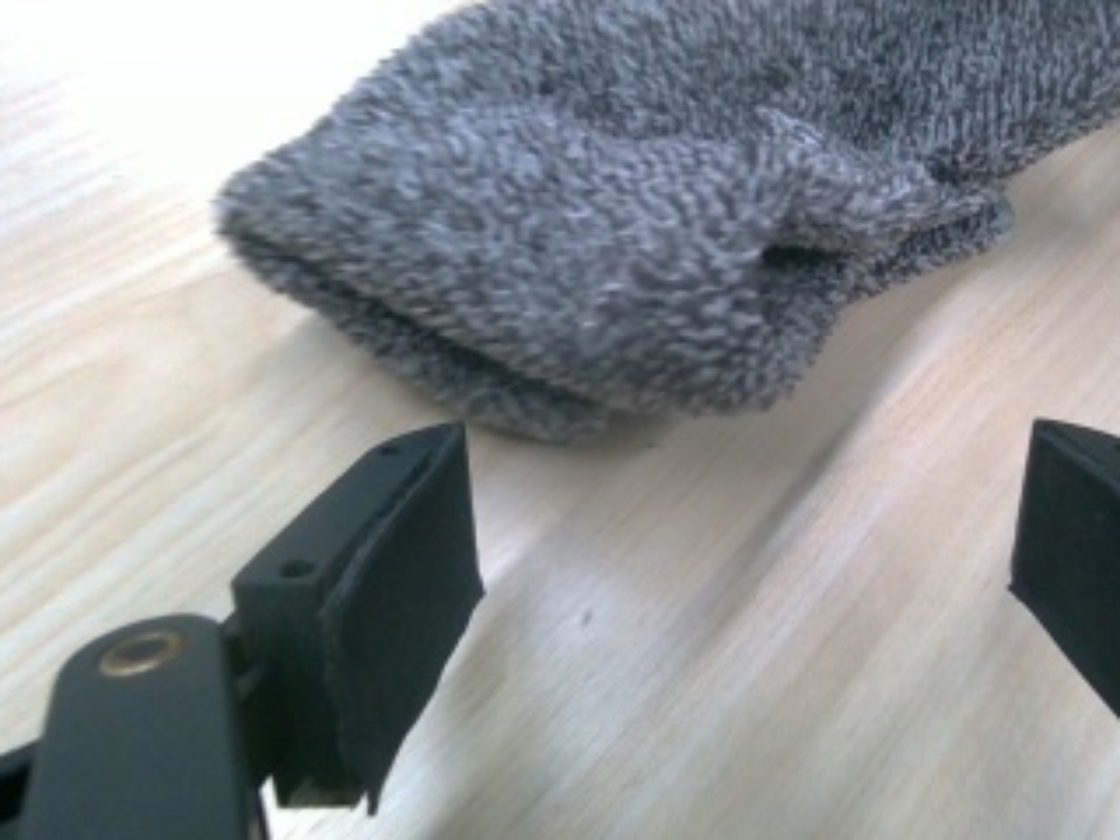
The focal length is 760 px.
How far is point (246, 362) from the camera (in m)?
0.138
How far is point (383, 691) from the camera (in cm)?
7.1
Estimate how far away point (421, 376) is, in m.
0.128
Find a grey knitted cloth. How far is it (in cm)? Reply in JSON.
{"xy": [586, 215], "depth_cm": 10.2}
